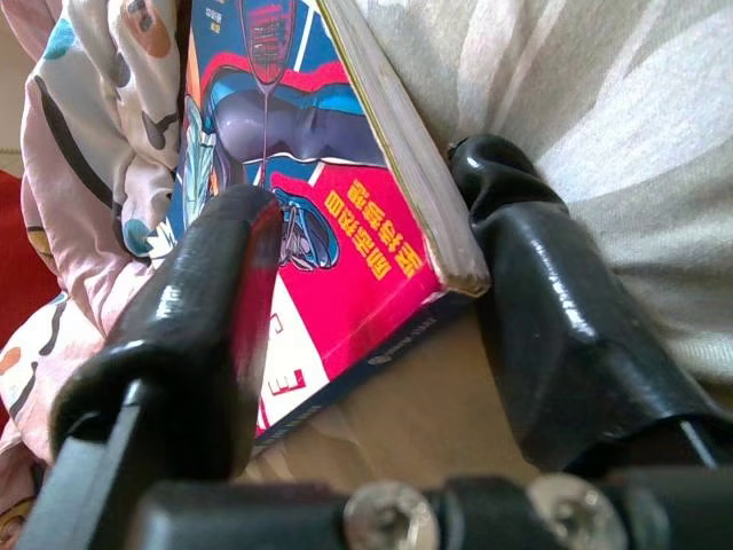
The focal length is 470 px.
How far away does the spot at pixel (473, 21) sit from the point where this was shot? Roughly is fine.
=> Approximately 91 millimeters
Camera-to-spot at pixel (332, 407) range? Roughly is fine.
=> Approximately 148 millimeters
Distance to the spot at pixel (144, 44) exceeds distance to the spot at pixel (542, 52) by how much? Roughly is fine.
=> Approximately 137 millimeters
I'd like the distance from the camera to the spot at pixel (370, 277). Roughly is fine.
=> Approximately 98 millimeters
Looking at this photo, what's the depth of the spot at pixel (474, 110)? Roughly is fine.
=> Approximately 96 millimeters
